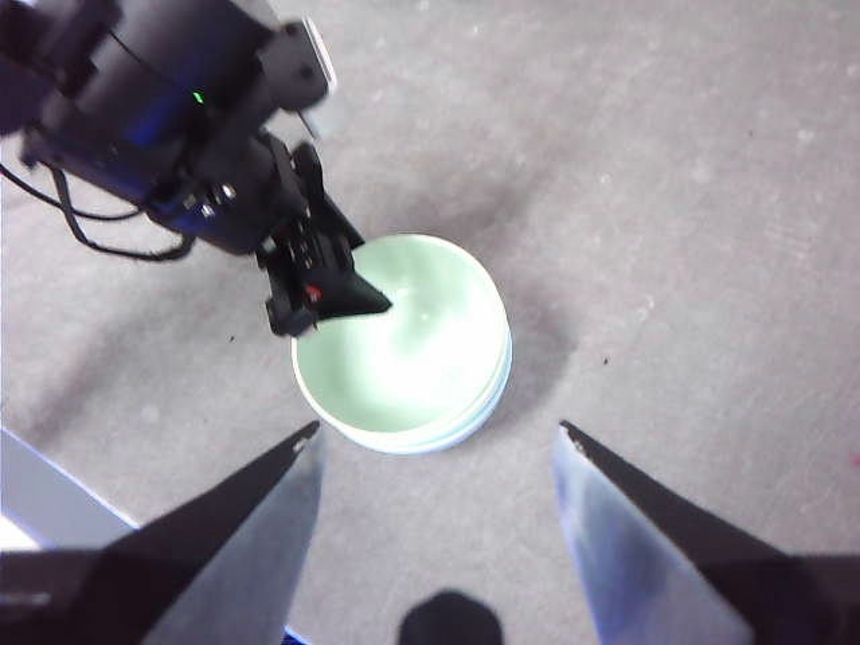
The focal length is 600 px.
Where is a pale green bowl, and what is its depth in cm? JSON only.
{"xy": [401, 372], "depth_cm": 42.4}
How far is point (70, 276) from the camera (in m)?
0.572
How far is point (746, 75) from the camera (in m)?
0.519
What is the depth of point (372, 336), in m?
0.428
